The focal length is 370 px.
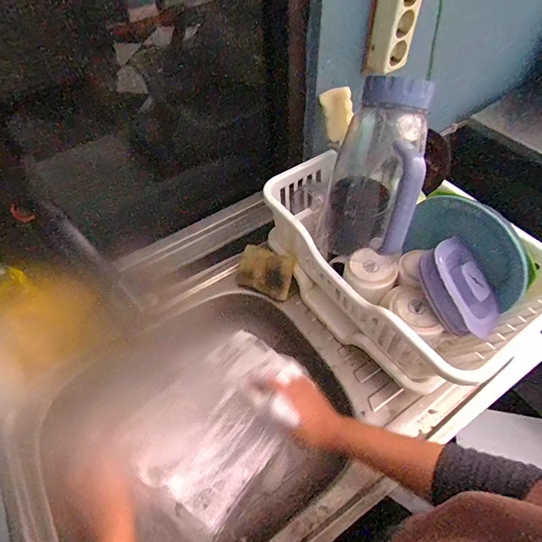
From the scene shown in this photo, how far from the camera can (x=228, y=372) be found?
527mm

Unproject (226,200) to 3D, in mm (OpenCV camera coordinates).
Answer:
(-87, -138, 716)

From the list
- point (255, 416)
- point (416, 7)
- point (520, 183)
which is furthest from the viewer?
point (520, 183)

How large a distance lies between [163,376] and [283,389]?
0.295m

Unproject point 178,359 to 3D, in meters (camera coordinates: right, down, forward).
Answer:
(-0.178, 0.170, 0.701)

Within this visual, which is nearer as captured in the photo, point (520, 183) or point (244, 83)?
point (244, 83)

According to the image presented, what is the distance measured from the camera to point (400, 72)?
642 millimetres

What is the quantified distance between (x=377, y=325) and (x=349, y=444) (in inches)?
7.96

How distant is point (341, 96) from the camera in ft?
2.006

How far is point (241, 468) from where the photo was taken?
428 millimetres

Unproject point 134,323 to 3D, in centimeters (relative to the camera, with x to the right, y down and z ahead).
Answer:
(-25.0, 9.7, 66.7)

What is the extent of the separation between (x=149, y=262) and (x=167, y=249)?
0.042m

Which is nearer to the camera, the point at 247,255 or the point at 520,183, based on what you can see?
the point at 247,255

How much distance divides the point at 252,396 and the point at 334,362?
0.632 feet

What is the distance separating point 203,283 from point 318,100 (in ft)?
1.293

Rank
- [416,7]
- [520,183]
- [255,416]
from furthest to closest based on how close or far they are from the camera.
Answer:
[520,183], [416,7], [255,416]

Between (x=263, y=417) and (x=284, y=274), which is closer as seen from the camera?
(x=263, y=417)

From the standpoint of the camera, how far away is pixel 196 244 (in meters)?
0.721

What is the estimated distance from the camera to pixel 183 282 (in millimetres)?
714

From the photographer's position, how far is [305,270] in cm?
67.6

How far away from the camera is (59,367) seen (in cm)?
59.9

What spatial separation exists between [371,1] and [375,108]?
7.54 inches

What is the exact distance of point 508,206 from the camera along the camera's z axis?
3.384 ft
